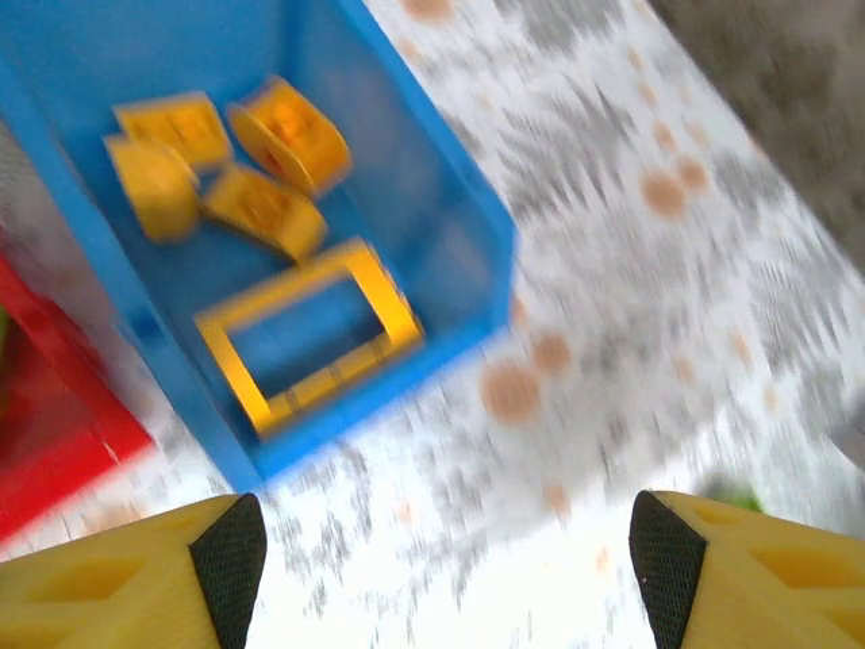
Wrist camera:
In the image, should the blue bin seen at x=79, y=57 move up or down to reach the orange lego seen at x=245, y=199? Down
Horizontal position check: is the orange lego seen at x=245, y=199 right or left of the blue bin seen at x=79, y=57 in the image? Right
